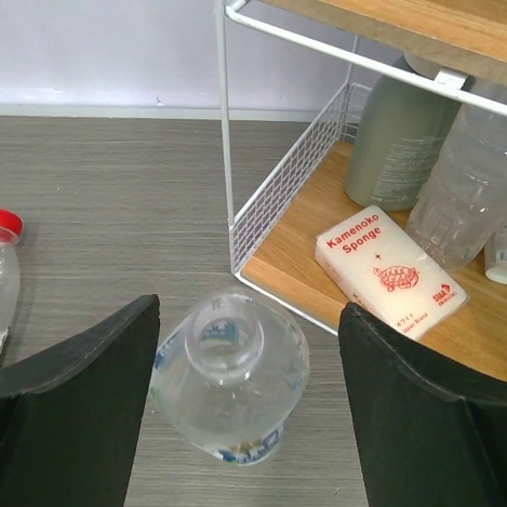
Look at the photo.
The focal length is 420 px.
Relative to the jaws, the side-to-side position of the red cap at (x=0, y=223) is 21.8 centimetres left.
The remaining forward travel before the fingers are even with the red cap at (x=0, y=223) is 17.4 centimetres.
